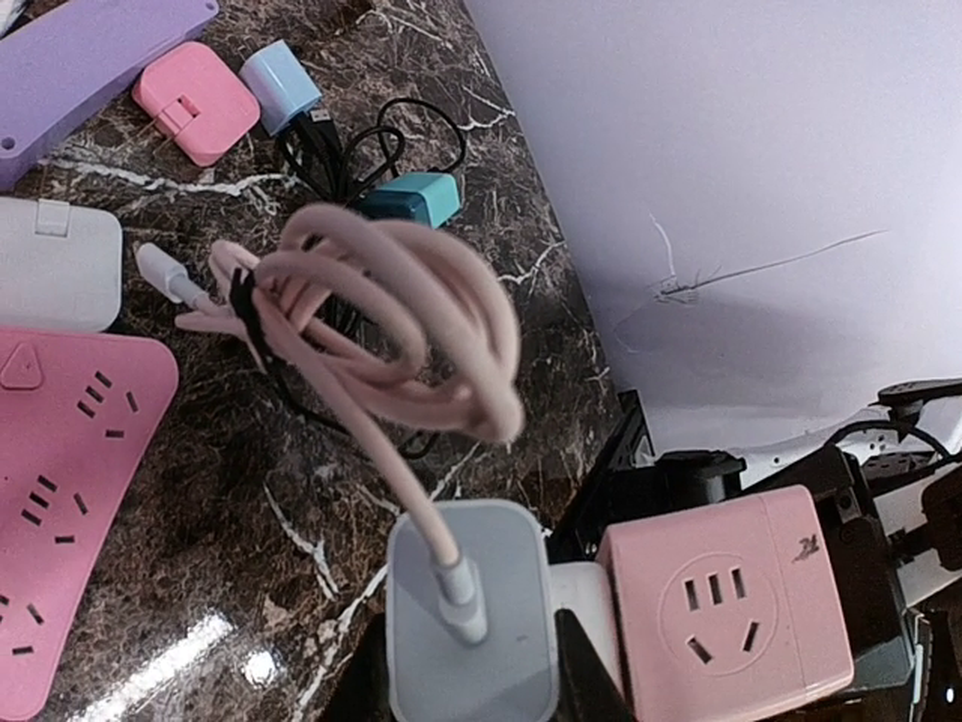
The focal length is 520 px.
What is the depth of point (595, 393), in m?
0.589
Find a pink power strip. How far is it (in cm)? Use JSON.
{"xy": [84, 399], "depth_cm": 14.1}
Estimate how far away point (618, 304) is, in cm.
69.1
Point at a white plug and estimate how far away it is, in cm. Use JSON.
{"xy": [161, 271], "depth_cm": 19.2}
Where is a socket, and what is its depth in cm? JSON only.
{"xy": [726, 594], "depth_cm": 10.6}
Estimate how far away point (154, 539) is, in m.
0.178
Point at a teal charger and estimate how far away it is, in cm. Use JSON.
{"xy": [426, 199], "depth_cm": 27.3}
